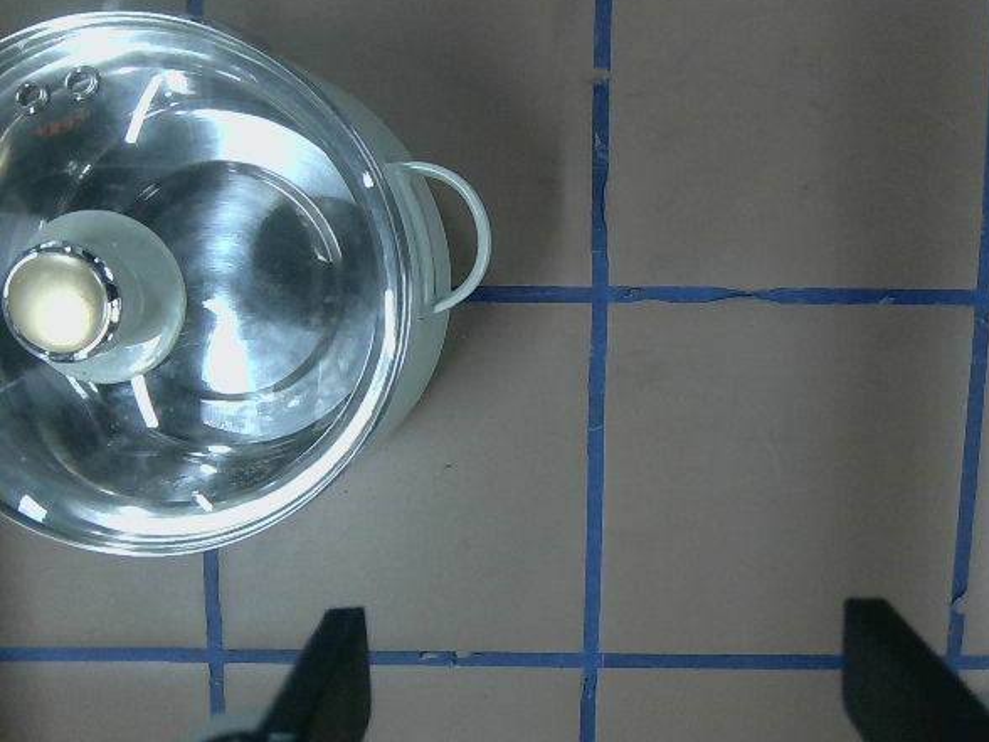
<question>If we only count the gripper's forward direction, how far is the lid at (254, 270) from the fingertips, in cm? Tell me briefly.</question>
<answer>Looking down the gripper's axis, the fingertips are behind the lid at (254, 270) by 27.4 centimeters.</answer>
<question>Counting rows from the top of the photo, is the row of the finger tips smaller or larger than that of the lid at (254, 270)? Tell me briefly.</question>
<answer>The row number is larger for the finger tips.</answer>
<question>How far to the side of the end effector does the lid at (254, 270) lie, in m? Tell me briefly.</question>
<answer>Relative to the jaws, the side-to-side position of the lid at (254, 270) is 0.170 meters left.</answer>
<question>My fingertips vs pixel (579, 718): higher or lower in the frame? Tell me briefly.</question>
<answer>In the frame, the fingertips appear higher than pixel (579, 718).</answer>
